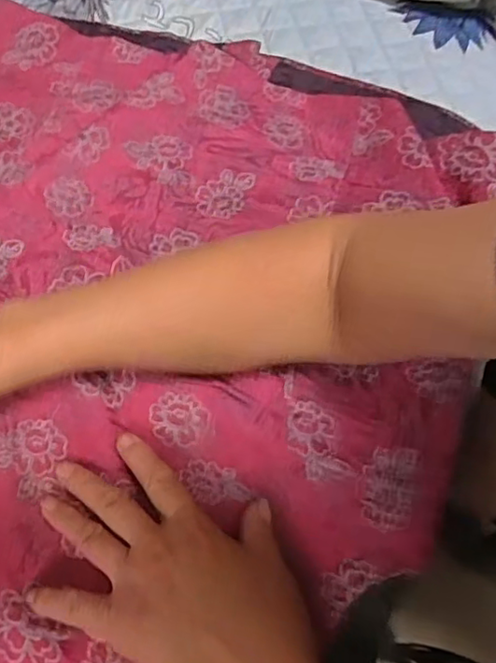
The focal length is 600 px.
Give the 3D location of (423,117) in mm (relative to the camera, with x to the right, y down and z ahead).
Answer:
(150, -192, 581)

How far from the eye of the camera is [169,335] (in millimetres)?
370

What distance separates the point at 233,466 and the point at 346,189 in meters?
0.25

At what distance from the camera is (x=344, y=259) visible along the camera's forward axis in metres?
0.36

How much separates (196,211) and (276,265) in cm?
15.1

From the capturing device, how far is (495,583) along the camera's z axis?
2.845 ft

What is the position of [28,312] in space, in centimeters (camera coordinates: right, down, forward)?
(-13.4, -1.1, 34.5)

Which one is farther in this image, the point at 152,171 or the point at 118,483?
the point at 152,171

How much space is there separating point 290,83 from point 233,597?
0.46 meters

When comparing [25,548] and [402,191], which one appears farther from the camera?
[402,191]

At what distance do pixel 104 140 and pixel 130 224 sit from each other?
0.09 metres

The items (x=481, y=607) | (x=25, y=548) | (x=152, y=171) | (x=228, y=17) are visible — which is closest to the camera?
(x=25, y=548)

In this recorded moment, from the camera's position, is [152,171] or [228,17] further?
[228,17]

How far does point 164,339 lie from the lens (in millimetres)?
371

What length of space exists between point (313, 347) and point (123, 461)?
0.465 feet

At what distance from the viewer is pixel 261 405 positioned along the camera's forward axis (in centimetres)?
43.0

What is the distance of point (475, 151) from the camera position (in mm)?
547

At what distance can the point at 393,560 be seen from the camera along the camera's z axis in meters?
0.42

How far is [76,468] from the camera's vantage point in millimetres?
377

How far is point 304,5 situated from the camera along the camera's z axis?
647mm

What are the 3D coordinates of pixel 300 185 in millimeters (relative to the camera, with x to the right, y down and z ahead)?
(39, -123, 525)

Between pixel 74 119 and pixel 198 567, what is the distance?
408 millimetres

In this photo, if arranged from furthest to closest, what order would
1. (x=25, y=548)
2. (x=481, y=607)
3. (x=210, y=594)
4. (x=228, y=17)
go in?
1. (x=481, y=607)
2. (x=228, y=17)
3. (x=25, y=548)
4. (x=210, y=594)
